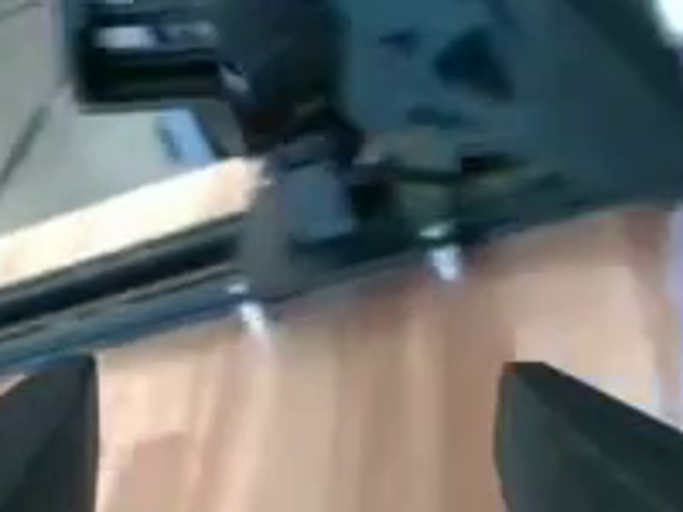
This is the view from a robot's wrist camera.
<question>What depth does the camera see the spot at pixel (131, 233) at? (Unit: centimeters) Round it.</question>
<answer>71cm</answer>
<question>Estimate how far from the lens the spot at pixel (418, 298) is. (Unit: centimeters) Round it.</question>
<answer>55cm</answer>
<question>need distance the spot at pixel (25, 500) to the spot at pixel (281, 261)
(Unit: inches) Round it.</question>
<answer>20in</answer>
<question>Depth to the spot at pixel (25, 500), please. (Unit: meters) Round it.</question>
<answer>0.08m</answer>
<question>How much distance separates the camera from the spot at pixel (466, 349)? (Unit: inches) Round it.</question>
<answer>20in</answer>
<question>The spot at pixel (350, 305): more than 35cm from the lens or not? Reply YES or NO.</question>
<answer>YES</answer>
